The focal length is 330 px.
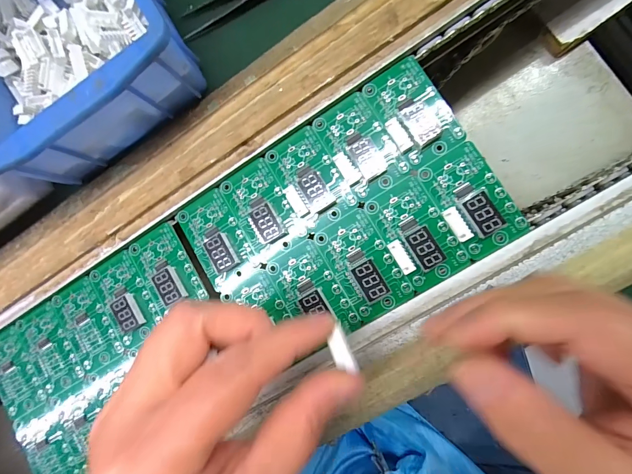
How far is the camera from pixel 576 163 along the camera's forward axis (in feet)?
0.917

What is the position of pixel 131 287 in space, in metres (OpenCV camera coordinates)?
(-0.129, 0.036, 0.229)

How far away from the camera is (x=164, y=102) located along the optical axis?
19.6 centimetres

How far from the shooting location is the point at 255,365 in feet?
0.368

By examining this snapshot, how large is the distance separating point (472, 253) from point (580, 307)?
0.291ft

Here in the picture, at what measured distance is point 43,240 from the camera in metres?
0.230

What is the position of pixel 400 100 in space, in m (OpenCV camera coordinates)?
(0.051, -0.083, 0.199)

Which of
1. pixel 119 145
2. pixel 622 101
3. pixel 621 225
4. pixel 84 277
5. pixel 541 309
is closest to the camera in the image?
pixel 541 309

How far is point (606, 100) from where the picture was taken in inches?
10.91

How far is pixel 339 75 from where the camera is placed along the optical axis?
19.8 cm

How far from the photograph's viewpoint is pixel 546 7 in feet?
0.876

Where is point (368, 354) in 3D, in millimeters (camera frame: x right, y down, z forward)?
(30, 67, 187)

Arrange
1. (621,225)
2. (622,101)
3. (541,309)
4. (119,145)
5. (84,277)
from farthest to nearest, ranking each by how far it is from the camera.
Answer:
1. (622,101)
2. (84,277)
3. (119,145)
4. (621,225)
5. (541,309)

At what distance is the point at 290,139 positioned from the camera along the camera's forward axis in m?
0.210

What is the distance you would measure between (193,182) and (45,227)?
4.48 inches

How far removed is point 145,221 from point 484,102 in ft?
0.972

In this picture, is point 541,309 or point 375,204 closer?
point 541,309

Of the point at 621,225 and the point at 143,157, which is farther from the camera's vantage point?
the point at 143,157

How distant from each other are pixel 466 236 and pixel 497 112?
0.557ft

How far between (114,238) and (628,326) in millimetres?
266

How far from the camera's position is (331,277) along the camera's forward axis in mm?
204

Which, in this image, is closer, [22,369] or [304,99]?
[304,99]

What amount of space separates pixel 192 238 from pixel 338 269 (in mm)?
100
